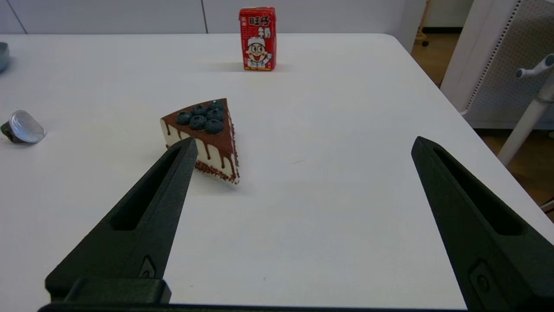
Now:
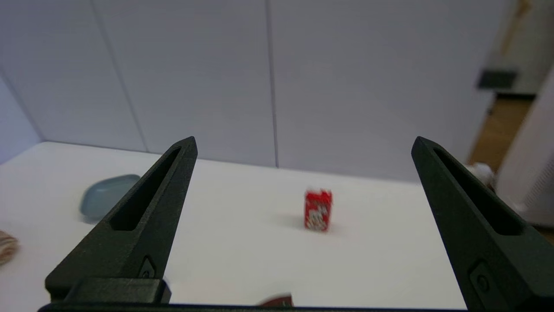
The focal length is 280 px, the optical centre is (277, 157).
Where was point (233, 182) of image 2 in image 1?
[155, 51]
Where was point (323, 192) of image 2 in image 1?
[262, 8]
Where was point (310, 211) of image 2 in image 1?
[250, 41]
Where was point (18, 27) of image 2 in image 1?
out of view
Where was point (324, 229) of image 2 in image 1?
[269, 68]
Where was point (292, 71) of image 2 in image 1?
out of view
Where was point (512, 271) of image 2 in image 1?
on the gripper
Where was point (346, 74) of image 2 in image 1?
out of view
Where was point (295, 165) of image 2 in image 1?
[231, 24]
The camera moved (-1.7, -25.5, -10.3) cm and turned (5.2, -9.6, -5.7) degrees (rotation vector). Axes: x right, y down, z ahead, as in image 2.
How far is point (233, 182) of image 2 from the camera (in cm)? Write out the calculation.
Match in image 1: (155, 51)
Lens distortion: small
Corrected for the turn = (155, 51) rotated by (-5.2, 9.6, 5.7) degrees = (219, 75)
Parallax in y = 75 - 182 = -107 px
Pixels from centre = 75 - 157 = -82 px
Depth = (focal length · move down - pixels from centre · move ahead) / parallax = (280 · (-25.5) - (-82) · (-10.3)) / (-107) = (-7140 - 844.6) / (-107) = -7984.6 / (-107) = 74.6 cm
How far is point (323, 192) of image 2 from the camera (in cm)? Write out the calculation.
Match in image 1: (262, 8)
Lens distortion: small
Corrected for the turn = (262, 8) rotated by (-5.2, 9.6, 5.7) degrees = (322, 40)
Parallax in y = 40 - 192 = -152 px
Pixels from centre = 40 - 157 = -117 px
Depth = (focal length · move down - pixels from centre · move ahead) / parallax = (280 · (-25.5) - (-117) · (-10.3)) / (-152) = (-7140 - 1205.1) / (-152) = -8345.1 / (-152) = 54.9 cm
